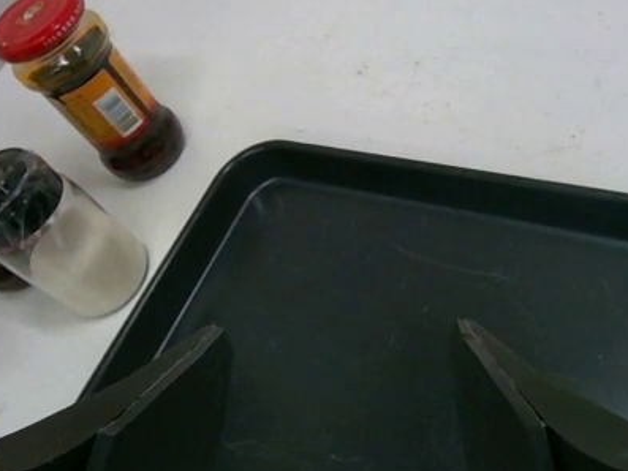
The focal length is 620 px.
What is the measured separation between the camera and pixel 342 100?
0.462m

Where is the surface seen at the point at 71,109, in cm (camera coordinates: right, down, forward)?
(-16.1, -8.4, 42.9)

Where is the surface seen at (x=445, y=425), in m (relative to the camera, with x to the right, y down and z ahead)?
(0.065, 0.094, 0.301)

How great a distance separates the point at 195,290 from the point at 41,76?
164 mm

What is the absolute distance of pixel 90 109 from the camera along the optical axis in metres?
0.431

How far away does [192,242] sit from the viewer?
1.345 feet

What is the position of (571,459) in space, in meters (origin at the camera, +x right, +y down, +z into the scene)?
(0.029, 0.025, 0.067)

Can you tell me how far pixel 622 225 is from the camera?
315mm

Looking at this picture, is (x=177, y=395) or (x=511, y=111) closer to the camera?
(x=177, y=395)

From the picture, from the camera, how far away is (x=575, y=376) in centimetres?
29.1

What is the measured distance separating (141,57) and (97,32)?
185 millimetres

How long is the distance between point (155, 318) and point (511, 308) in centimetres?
21.5

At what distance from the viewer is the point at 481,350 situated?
0.389 ft

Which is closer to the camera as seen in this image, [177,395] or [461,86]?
[177,395]

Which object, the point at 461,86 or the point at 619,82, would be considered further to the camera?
the point at 461,86

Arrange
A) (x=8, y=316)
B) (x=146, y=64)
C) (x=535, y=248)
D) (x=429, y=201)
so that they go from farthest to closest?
(x=146, y=64) → (x=8, y=316) → (x=429, y=201) → (x=535, y=248)

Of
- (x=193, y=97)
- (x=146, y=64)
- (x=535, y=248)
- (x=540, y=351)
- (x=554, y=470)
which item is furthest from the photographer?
(x=146, y=64)

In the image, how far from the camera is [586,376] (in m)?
0.289

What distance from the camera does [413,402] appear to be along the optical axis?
31.4 centimetres

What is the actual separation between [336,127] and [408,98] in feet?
0.181

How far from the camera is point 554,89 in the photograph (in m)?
0.396

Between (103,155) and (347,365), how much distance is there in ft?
0.829

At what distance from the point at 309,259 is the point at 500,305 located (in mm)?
123
